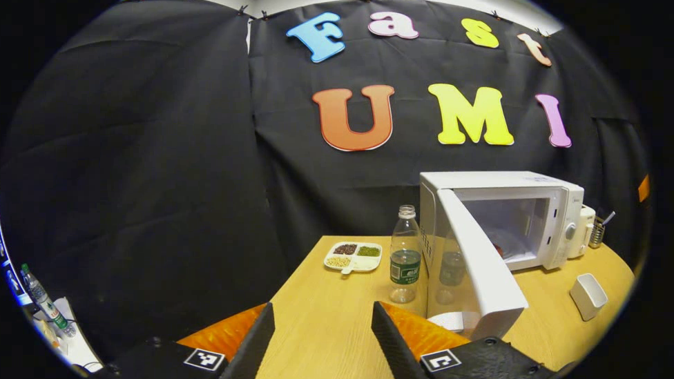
Tell me how far into the scene the microwave @ <512, 194> sits, measured from the camera.
Options: 113.5 centimetres | 32.8 centimetres | 211.4 centimetres | 61.0 centimetres
32.8 centimetres
Which is closer to where the photo was taken from, pixel <377, 50> or pixel <329, 362>?
Options: pixel <329, 362> | pixel <377, 50>
pixel <329, 362>
In this image, which is closer: pixel <342, 344> or pixel <389, 73>?
Options: pixel <342, 344> | pixel <389, 73>
pixel <342, 344>
Roughly how far is pixel <218, 107> from the microwave @ <512, 194> in the actual scene?
Options: 89.6 centimetres | 45.5 centimetres
89.6 centimetres
